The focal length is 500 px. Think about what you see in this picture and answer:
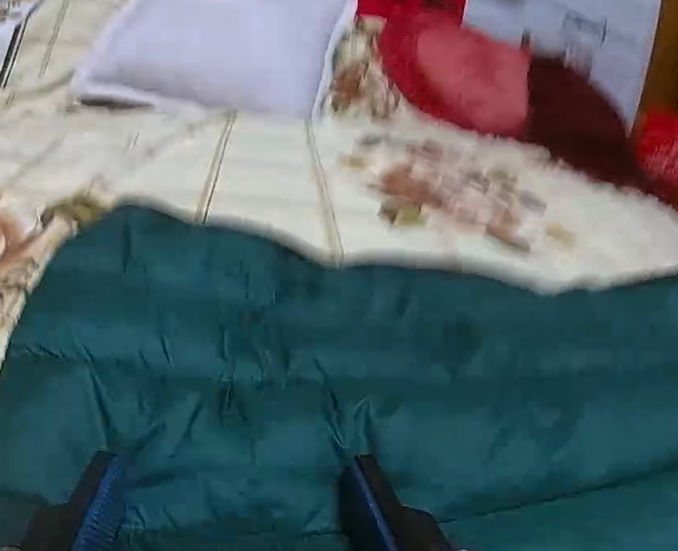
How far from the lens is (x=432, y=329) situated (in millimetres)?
167

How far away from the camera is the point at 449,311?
0.588ft

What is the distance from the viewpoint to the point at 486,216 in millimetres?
521

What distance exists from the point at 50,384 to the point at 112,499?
51mm

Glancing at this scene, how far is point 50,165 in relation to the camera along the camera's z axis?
0.43 meters

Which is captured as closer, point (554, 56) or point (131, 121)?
point (131, 121)

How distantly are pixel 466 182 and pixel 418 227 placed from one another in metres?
0.20

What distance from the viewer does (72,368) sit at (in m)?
0.12

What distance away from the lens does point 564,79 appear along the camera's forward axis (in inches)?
45.59

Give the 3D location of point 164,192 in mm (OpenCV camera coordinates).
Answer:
(-149, -76, 411)

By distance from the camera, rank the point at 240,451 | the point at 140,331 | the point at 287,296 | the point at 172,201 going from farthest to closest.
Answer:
the point at 172,201
the point at 287,296
the point at 140,331
the point at 240,451

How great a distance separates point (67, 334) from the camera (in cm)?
13.4

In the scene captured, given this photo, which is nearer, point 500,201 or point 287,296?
point 287,296

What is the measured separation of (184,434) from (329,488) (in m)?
0.04

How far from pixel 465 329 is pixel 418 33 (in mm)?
1058

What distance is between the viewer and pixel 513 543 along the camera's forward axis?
10.6 cm

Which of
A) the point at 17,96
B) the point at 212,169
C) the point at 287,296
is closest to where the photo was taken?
the point at 287,296

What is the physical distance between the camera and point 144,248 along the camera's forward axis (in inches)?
6.82

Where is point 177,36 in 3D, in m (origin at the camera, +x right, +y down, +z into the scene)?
(-0.220, -0.368, 0.656)

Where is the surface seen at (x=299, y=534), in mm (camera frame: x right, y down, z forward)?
(-7, 56, 98)

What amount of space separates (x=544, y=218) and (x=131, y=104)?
1.882 feet

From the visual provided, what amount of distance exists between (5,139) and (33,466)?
51.5cm
